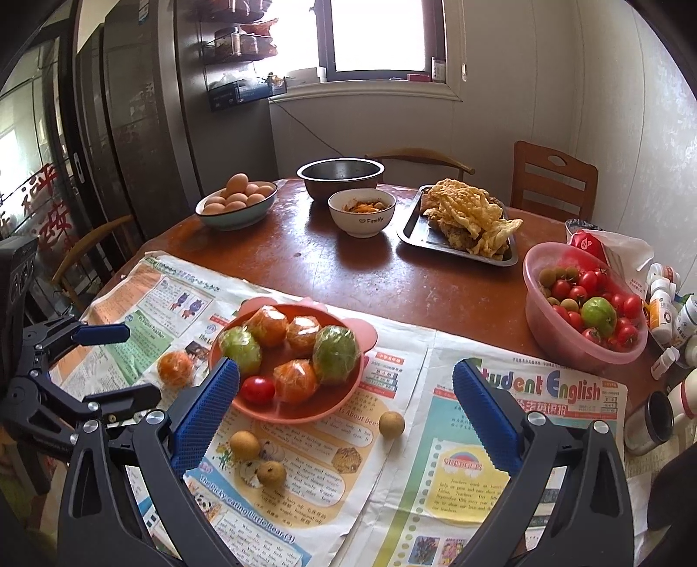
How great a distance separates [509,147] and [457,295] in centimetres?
105.5

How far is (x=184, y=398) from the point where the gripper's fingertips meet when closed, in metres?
0.078

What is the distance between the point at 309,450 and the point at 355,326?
5.10 inches

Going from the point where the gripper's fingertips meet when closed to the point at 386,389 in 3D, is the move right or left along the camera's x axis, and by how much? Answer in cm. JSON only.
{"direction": "right", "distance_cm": 3.7}

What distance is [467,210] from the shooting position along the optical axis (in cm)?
38.5

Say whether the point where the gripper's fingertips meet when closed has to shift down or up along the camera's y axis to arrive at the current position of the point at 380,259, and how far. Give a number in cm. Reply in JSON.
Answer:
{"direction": "up", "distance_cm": 8.1}

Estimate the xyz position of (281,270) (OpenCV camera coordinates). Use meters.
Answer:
(-0.096, -0.027, 0.392)

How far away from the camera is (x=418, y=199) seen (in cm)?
52.7

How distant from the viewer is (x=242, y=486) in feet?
0.552

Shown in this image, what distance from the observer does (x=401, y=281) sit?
361 millimetres

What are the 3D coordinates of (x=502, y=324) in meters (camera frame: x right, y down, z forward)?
(0.195, 0.045, 0.289)

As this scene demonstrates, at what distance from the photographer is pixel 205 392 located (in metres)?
0.082

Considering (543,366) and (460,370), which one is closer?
(460,370)

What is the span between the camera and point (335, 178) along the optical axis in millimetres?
612

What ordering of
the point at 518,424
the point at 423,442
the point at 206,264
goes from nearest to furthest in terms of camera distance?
the point at 518,424
the point at 423,442
the point at 206,264

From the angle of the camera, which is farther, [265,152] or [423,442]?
[265,152]

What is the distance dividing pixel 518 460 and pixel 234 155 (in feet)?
3.919

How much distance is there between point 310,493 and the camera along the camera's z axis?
0.547ft

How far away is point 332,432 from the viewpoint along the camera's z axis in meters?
0.210

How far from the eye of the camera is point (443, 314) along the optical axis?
0.311 meters

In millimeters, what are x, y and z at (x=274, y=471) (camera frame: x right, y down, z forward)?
(-55, 141, 166)

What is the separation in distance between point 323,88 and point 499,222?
3.495 ft

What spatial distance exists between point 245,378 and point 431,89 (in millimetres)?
1231

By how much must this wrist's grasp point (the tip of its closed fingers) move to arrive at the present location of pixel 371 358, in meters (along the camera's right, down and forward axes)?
(0.026, 0.035, 0.138)

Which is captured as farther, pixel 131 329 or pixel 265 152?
pixel 265 152

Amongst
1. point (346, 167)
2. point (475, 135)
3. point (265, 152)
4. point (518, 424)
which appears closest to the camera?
point (518, 424)

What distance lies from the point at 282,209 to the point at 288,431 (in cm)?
47.6
